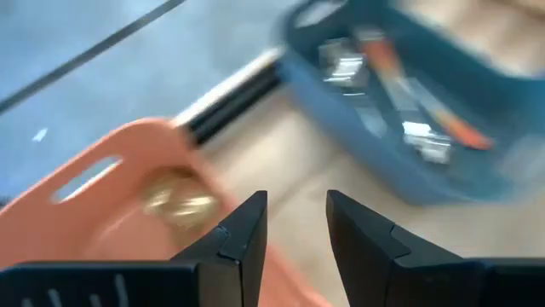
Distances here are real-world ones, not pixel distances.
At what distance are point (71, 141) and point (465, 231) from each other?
148.4 centimetres

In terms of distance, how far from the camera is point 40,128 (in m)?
1.277

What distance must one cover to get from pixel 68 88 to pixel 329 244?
160.8 centimetres

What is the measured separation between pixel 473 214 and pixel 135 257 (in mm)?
285

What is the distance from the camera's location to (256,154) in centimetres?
26.0

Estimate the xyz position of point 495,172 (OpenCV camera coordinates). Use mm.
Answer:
(196, 15, 242)

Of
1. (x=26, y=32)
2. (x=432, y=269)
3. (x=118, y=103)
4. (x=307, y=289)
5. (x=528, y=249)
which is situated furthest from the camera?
(x=26, y=32)

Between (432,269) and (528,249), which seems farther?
(528,249)

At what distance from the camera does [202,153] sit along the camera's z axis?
263 millimetres

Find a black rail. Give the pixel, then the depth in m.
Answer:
(231, 98), 0.269 m

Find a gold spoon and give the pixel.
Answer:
(177, 202)

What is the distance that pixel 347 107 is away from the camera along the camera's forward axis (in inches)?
7.43

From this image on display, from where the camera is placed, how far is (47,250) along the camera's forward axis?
19.0cm

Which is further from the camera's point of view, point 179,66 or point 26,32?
point 26,32

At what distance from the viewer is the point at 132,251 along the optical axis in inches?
8.90

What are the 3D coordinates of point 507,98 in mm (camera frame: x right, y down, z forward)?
(197, -49, 231)

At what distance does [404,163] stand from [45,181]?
23.2cm

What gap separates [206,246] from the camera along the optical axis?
6.2 cm

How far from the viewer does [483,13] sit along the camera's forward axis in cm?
31.5
